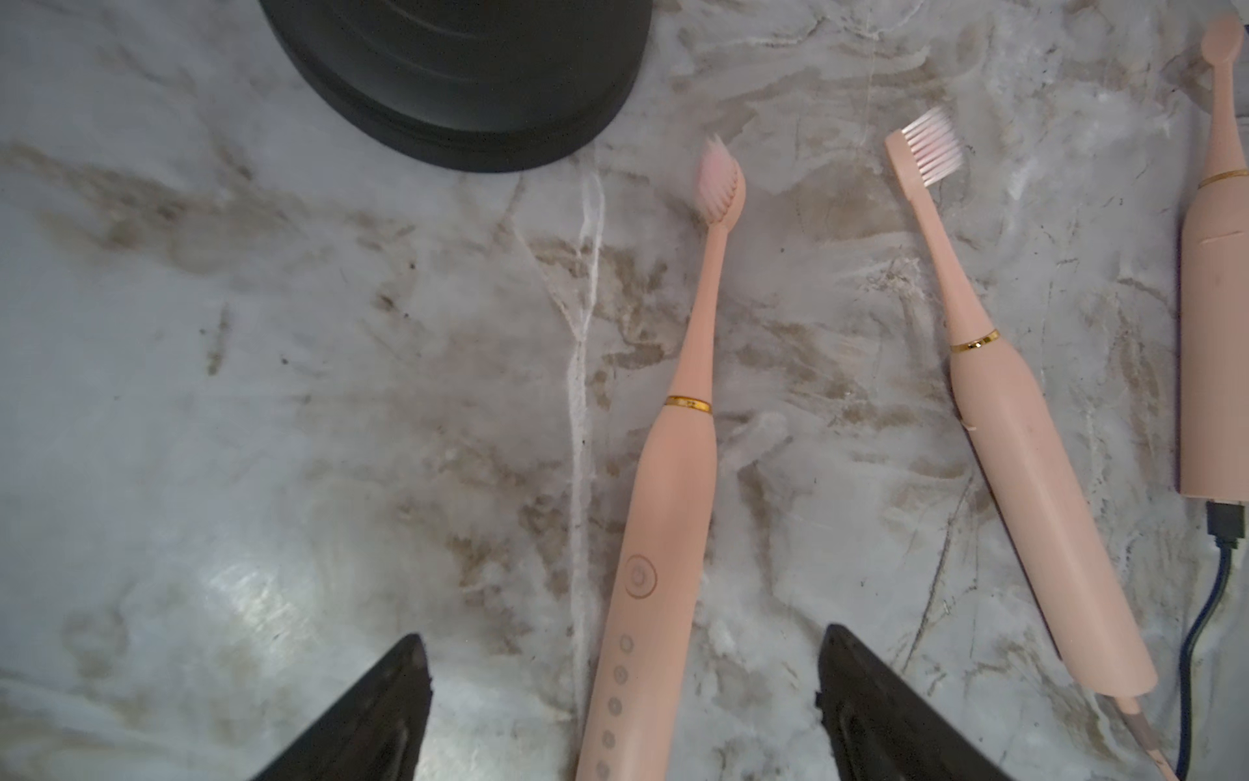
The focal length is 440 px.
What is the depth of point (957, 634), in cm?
16.8
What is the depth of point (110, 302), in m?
0.112
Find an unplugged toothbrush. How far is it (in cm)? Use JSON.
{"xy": [635, 698], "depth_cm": 11.7}
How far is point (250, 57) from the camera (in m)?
0.121
